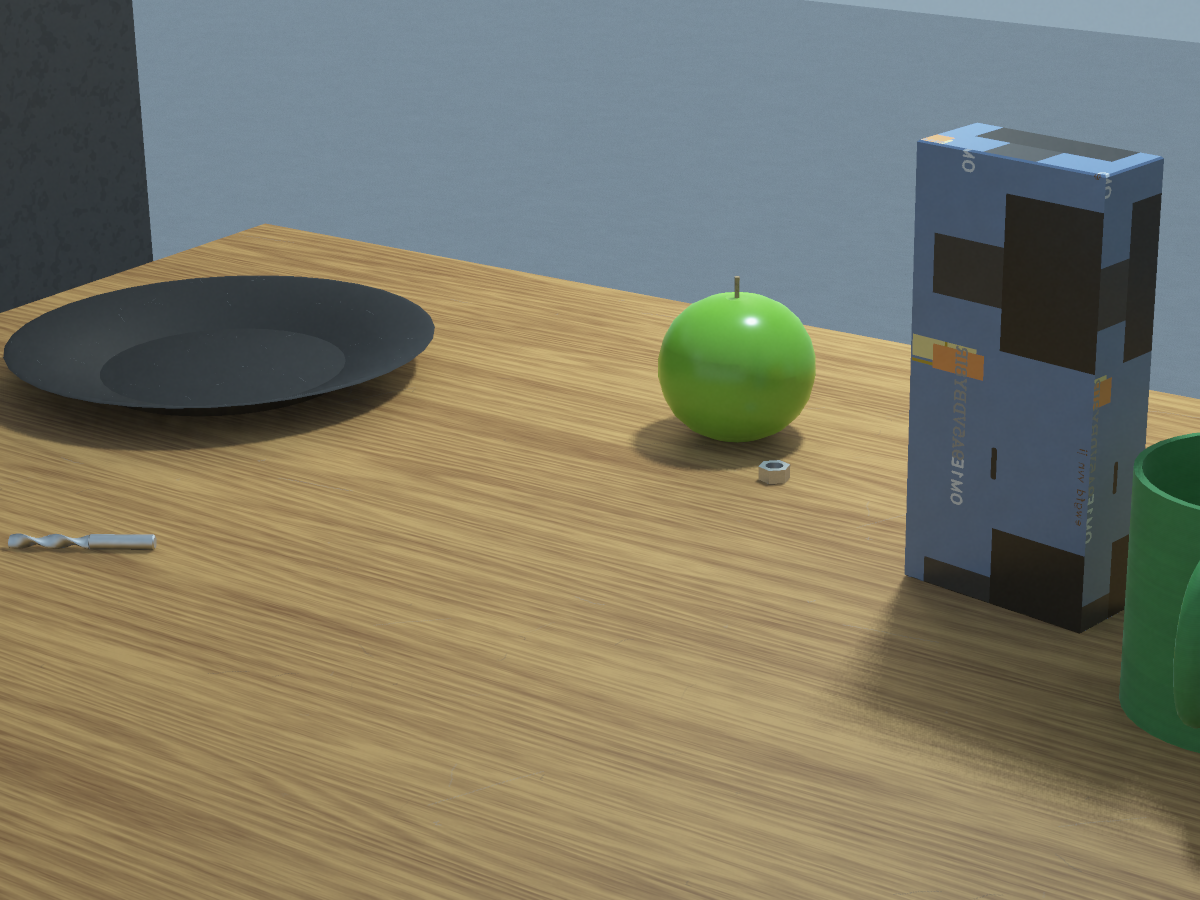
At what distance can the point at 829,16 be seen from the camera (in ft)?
19.482

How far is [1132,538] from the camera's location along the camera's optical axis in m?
0.912

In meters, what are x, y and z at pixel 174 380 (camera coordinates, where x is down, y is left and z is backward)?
(-0.036, 0.218, -1.291)

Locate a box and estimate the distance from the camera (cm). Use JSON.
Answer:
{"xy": [1029, 367], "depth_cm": 97.8}

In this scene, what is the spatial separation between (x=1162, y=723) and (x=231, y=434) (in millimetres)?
508

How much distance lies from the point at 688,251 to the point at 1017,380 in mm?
3131

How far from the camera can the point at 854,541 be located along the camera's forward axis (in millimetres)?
1089

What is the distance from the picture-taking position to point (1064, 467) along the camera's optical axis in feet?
3.213

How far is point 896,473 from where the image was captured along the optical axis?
1164 millimetres

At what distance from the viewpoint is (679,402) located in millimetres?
1185

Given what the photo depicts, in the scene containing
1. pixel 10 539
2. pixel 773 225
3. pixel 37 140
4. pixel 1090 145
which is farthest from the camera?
pixel 773 225

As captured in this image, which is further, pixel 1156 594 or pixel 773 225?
pixel 773 225

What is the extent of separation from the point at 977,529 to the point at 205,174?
3749 mm

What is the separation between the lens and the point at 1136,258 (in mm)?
959

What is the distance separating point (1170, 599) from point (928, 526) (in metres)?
0.161

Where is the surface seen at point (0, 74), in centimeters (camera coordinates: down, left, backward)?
(-22.8, 36.4, -153.4)

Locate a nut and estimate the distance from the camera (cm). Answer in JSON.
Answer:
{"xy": [774, 472], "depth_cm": 115.1}

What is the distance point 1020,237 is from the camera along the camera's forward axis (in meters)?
0.965

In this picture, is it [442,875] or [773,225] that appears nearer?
[442,875]
